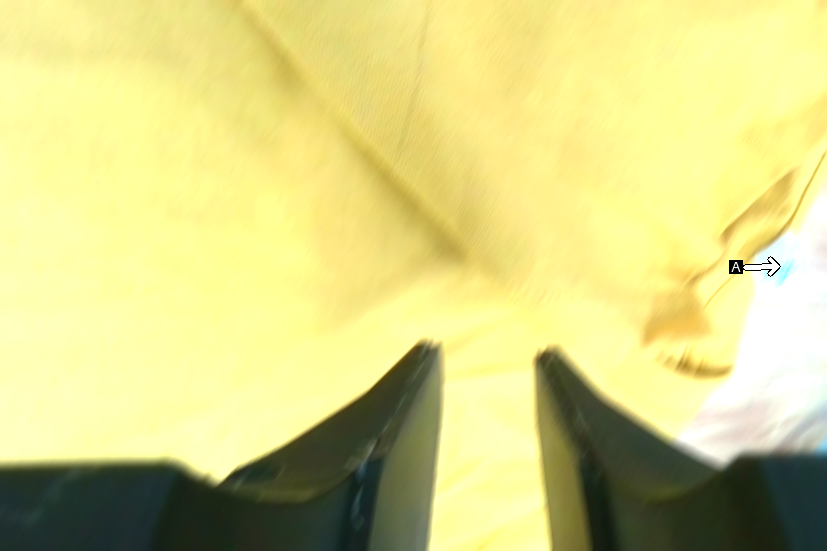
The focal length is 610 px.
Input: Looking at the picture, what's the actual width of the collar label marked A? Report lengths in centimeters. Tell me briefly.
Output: Maybe 1.5 cm.
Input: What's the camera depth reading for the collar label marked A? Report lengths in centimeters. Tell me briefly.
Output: 20.8 cm from the camera.
